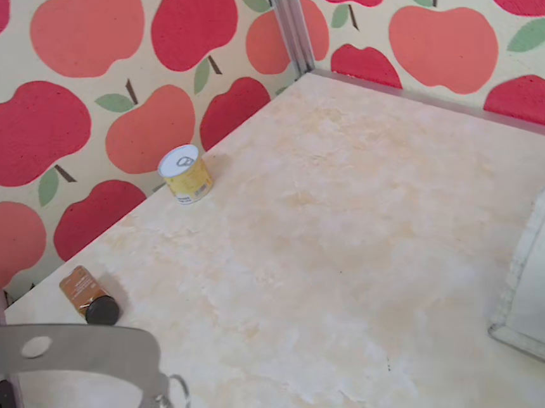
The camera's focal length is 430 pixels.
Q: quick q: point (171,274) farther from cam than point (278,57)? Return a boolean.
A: False
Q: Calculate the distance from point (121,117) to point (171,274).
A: Going straight from point (121,117) to point (171,274) covers 31.3 cm.
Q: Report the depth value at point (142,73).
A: Point (142,73) is at a depth of 75.8 cm.
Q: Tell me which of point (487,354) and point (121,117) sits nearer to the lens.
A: Of point (487,354) and point (121,117), the one in front from the camera's view is point (487,354).
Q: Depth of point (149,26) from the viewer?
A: Along the camera's viewing axis, point (149,26) is 73.6 cm out.
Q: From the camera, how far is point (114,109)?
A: The camera is separated from point (114,109) by 75.1 cm.
